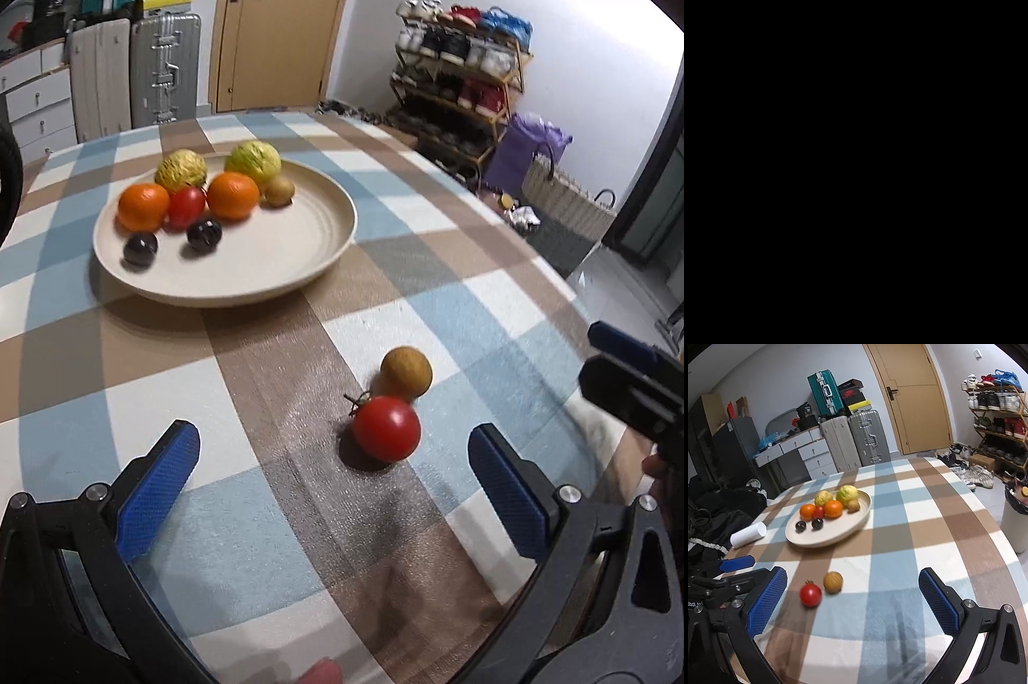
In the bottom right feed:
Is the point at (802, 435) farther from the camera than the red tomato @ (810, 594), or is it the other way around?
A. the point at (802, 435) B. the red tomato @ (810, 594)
A
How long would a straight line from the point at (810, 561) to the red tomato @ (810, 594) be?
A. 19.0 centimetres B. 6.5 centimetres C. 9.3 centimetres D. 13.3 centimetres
C
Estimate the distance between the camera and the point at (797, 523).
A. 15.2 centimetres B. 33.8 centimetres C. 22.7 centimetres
B
